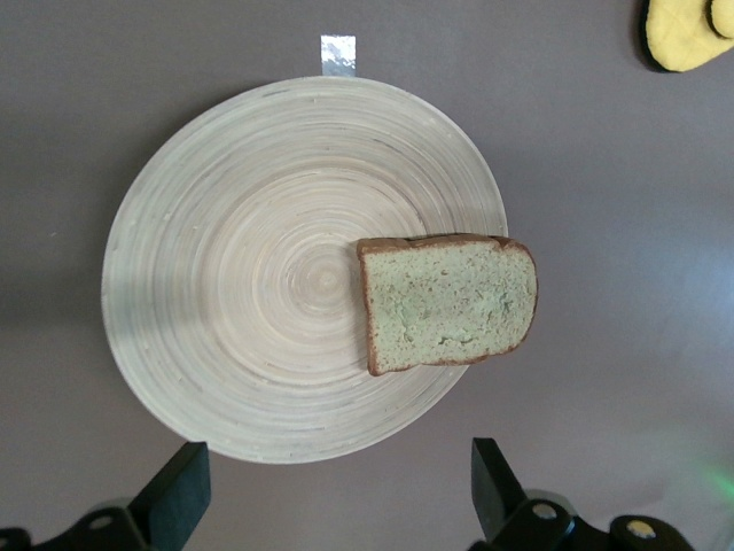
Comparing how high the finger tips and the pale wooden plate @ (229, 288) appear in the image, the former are lower.
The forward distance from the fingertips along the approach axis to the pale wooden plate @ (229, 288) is 16.5 centimeters.
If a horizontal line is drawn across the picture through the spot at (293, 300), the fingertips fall below it.
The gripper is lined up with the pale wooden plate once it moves 9.3 centimeters to the left and 4.2 centimeters up.
